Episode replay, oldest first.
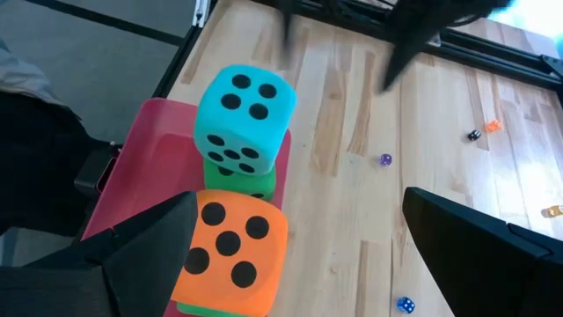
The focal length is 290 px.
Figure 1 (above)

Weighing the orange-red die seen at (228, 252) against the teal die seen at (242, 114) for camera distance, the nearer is the orange-red die.
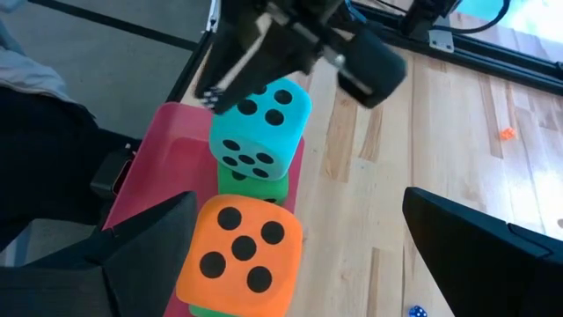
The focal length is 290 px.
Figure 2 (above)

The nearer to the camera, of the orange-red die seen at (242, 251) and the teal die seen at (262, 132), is the orange-red die.
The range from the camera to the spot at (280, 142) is 24.6 centimetres.
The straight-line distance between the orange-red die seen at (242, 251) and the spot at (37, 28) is 193.9 centimetres.
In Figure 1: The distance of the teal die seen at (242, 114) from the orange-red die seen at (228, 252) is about 11.3 centimetres.
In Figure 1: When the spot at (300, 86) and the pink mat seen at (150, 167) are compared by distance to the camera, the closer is the pink mat seen at (150, 167).
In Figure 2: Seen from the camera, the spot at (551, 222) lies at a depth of 43.8 centimetres.
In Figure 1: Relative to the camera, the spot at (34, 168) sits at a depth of 47.5 centimetres.
